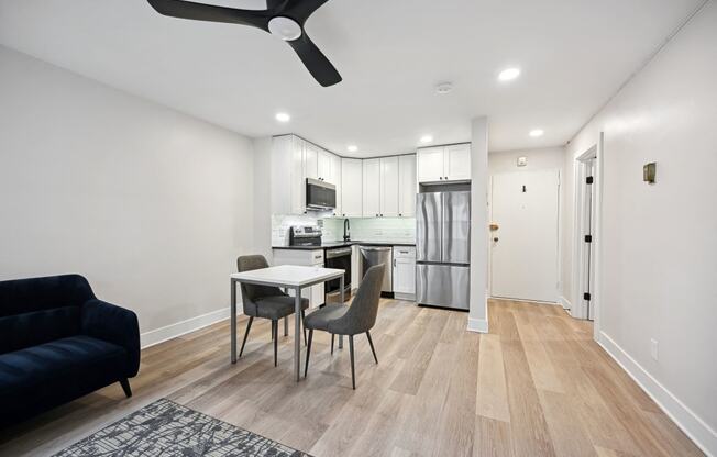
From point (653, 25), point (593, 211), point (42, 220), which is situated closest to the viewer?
point (653, 25)

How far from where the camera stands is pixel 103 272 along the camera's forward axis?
264cm

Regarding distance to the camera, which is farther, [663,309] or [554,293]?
[554,293]

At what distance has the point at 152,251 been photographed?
302cm

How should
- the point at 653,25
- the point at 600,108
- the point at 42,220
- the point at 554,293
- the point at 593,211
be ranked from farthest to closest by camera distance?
1. the point at 554,293
2. the point at 593,211
3. the point at 600,108
4. the point at 42,220
5. the point at 653,25

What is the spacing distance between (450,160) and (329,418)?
378 cm

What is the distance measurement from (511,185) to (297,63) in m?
3.91

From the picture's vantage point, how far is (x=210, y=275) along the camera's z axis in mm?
3662

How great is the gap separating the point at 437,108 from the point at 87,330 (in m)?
3.59

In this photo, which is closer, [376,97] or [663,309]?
[663,309]

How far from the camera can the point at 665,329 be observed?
1965mm

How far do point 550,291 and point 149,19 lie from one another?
18.3 ft

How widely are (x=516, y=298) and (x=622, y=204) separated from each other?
2.64m

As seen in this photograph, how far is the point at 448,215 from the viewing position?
14.0ft

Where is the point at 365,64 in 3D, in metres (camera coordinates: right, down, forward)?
(0.06, -1.27, 2.28)

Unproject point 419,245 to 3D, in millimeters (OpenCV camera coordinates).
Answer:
(927, 259, 4484)

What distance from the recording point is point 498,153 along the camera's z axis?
193 inches

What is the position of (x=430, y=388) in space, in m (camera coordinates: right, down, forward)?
(0.54, 1.21, 2.22)

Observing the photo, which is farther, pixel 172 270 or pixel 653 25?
pixel 172 270

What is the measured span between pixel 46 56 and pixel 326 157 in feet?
10.6

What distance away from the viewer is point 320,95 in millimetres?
2822

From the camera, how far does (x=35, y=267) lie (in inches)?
88.1

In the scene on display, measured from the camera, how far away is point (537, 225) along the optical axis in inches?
182
